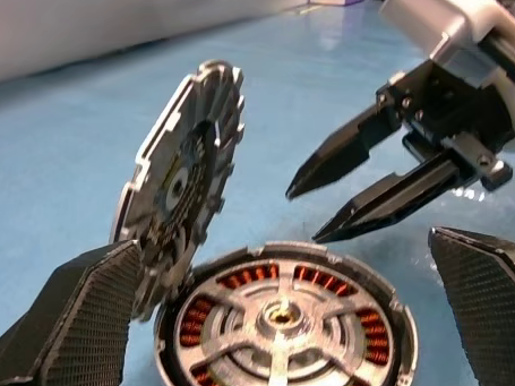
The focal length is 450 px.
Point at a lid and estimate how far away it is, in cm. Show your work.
Pixel: (170, 199)
Endpoints: (143, 270), (226, 64)
Size in the image = √((226 - 143)² + (270 - 64)²) = 222 px
Real size ≈ 7.0 cm
Distance = focal length · real size / size in the image = 450 · 7.0 / 222 = 14.2 cm
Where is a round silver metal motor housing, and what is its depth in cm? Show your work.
Pixel: (289, 344)
Endpoints: (155, 349), (417, 349)
Size in the image = 417 - 155 = 262 px
Real size ≈ 8.7 cm
Distance = focal length · real size / size in the image = 450 · 8.7 / 262 = 14.9 cm
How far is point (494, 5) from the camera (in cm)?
14.7
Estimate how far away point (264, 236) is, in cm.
25.9
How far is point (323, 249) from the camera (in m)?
0.186
